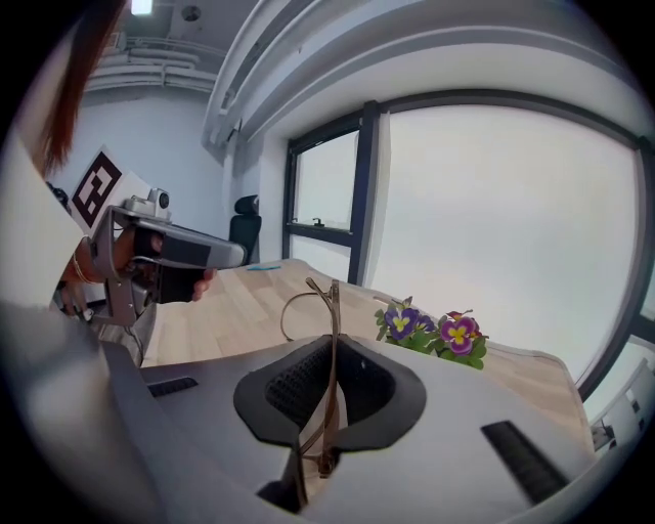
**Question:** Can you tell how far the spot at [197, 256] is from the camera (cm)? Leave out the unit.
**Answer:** 10.9

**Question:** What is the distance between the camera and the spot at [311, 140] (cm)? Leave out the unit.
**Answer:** 110.9

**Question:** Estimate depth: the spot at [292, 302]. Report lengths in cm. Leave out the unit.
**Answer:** 49.7

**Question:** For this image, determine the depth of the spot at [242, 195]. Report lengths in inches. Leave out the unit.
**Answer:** 66.0

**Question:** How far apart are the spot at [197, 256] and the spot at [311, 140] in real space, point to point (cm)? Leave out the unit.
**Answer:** 142.0

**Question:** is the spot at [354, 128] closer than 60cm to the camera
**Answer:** Nope.

